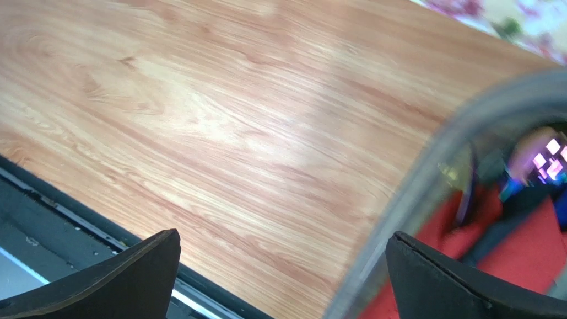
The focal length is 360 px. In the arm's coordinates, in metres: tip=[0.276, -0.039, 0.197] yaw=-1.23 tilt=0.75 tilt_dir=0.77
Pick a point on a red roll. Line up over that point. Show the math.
Red roll: at (513, 248)
Spot straight below the gripper: (360, 174)
Offset right in the image ~ 0.120 m
Offset up in the image ~ -0.045 m
Image right, in the arm's axes = (cos(yaw), sin(yaw)) = (cos(-1.23), sin(-1.23)) = (0.334, -0.942)
Image up, in the arm's axes = (-sin(yaw), cos(yaw)) = (0.942, 0.334)
Move = offset right * image right + offset up * image up = 0.120 * (0.334, -0.942) + (-0.045) * (0.942, 0.334) = (-0.002, -0.128) m
Goal = tip + move = (0.276, -0.039) + (-0.002, -0.128) = (0.274, -0.167) m
Length of the move = sqrt((-0.002)**2 + (-0.128)**2) = 0.128 m
Lined up before moving (within 0.02 m)? 0.128 >= 0.02, so no
